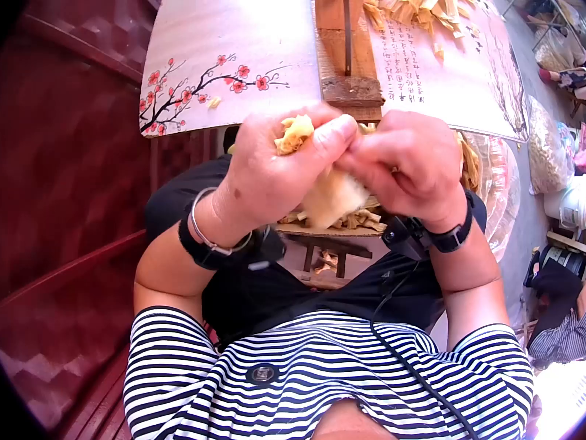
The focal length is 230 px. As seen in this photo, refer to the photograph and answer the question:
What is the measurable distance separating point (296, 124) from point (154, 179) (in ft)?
1.24

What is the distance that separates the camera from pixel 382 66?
0.648 ft

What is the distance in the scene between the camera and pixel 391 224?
0.23 metres

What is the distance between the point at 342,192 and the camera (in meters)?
0.15

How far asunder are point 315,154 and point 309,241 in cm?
60.2

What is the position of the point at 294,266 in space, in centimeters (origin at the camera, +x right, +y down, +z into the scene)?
(0.4, 15.2, 73.0)

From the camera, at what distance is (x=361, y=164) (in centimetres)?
14.3

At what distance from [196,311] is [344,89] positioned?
0.33 m

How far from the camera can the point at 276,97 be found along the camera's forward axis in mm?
213

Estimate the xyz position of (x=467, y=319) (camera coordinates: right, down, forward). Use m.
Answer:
(0.220, 0.134, 0.203)

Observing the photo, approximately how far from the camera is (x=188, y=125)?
0.740ft

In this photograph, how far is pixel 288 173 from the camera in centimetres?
12.8

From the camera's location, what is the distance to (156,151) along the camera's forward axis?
1.219ft

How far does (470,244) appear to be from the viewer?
201mm

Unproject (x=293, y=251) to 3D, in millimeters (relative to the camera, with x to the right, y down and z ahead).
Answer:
(1, 105, 738)
